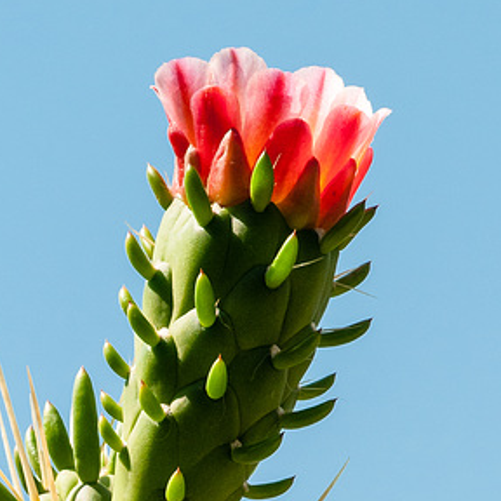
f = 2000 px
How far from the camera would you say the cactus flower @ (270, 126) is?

Roughly 35.9 centimetres from the viewpoint.

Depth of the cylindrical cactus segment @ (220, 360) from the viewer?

About 34.5 centimetres.

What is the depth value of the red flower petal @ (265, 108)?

The camera is 35.8 centimetres from the red flower petal @ (265, 108).

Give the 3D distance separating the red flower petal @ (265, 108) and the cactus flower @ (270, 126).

Just about 0.3 centimetres.

